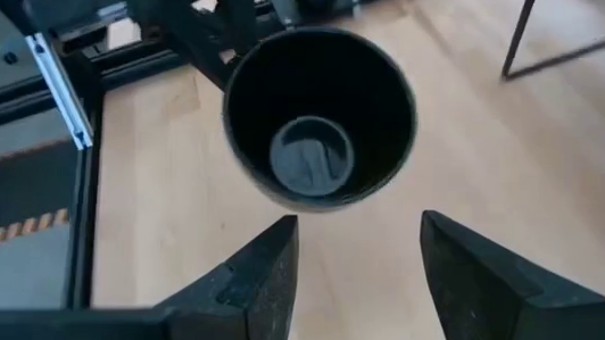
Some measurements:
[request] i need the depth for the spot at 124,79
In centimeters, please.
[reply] Depth: 56.3 cm.
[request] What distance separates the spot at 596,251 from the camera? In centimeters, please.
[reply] The depth is 30.1 cm.
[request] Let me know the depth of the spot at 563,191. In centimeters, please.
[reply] I'd estimate 33.8 cm.
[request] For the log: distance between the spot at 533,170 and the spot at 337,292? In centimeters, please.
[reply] Straight line: 23.2 cm.
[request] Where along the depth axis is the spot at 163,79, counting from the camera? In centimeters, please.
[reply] It's 55.8 cm away.
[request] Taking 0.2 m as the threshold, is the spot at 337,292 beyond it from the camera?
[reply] Yes
